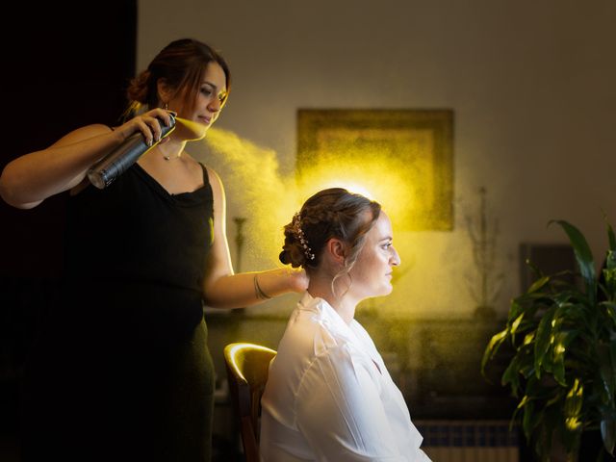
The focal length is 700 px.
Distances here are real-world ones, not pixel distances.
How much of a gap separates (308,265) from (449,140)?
248 cm

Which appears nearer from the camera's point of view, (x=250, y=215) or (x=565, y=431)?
(x=565, y=431)

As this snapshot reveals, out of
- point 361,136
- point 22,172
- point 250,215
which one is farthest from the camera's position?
point 361,136

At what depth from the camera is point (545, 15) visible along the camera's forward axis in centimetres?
382

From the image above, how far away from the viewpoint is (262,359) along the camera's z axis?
1.50 metres

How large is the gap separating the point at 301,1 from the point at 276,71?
1.28 ft

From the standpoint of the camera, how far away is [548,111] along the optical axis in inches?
150

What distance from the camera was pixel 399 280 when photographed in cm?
368

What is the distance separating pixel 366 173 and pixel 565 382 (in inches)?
64.4

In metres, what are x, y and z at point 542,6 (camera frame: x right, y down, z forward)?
(1.27, -1.22, 3.82)

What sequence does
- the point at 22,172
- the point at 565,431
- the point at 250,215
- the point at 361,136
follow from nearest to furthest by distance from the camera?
the point at 22,172 < the point at 565,431 < the point at 250,215 < the point at 361,136

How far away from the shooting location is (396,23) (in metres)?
3.71

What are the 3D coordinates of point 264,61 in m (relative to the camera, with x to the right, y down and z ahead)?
(-0.22, -0.87, 3.59)

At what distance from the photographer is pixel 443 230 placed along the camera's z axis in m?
3.72

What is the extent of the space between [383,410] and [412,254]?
8.07ft

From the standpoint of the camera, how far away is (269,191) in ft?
9.99

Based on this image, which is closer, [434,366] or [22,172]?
[22,172]

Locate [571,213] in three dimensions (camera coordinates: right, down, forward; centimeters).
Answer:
(142, -10, 380)

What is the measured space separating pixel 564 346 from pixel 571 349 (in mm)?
123

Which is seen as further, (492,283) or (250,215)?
(492,283)

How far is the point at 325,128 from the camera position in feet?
11.7

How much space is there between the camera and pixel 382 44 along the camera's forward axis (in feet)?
12.2

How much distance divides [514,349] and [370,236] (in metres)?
2.25
